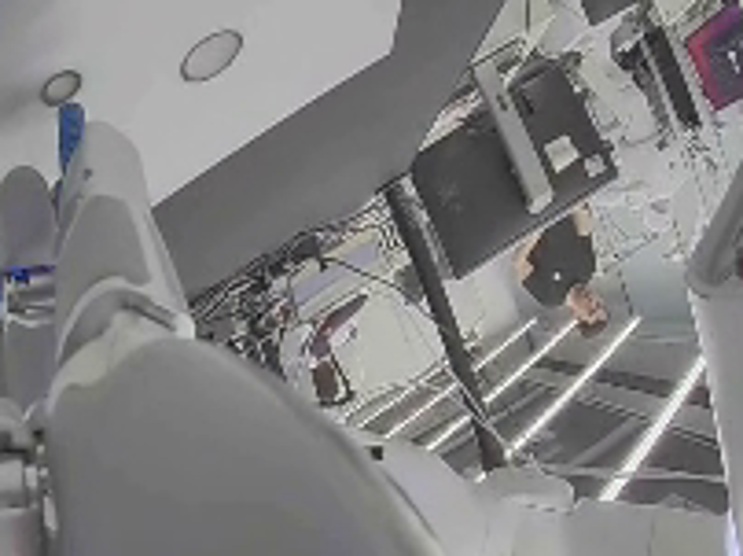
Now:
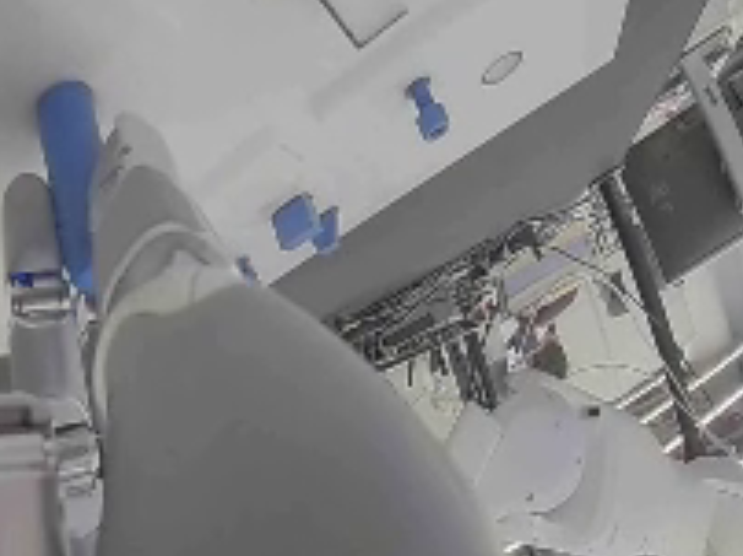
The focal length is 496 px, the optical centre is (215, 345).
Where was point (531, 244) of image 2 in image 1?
[315, 255]
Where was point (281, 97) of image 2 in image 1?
out of view
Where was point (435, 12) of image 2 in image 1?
out of view
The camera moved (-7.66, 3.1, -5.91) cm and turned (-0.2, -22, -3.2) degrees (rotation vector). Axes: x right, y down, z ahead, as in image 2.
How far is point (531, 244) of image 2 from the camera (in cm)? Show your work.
Match in image 1: (315, 255)
Lens distortion: too large to triangulate
Depth ≈ 63.7 cm
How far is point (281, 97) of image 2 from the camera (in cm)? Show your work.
Match in image 1: out of view, so can't triangulate
Depth ≈ 17.7 cm
